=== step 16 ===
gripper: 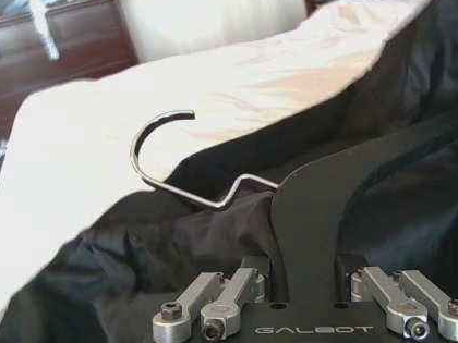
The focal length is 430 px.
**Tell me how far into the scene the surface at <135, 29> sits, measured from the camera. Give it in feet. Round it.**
11 feet

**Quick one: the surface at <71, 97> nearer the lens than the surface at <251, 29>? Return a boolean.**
true

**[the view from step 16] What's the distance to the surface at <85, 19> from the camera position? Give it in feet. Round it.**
9 feet

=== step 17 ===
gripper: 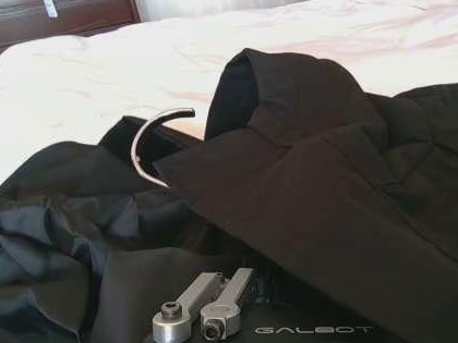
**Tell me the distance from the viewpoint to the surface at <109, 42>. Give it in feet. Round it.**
4 feet

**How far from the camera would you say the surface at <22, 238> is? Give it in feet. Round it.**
1 foot

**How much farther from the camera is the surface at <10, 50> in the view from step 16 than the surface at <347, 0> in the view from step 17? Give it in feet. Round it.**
4 feet

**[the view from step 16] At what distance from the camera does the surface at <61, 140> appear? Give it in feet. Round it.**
3 feet

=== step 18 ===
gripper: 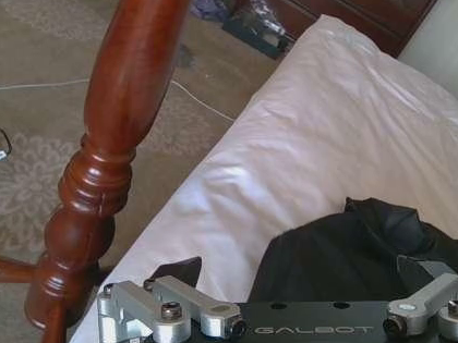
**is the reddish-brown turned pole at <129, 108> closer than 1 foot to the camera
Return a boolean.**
false

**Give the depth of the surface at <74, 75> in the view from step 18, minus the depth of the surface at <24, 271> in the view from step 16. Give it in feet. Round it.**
4 feet

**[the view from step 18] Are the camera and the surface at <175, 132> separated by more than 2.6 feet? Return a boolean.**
true

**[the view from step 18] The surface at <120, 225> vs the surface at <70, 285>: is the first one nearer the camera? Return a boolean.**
false

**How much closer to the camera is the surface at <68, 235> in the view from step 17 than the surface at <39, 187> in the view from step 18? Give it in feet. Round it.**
3 feet

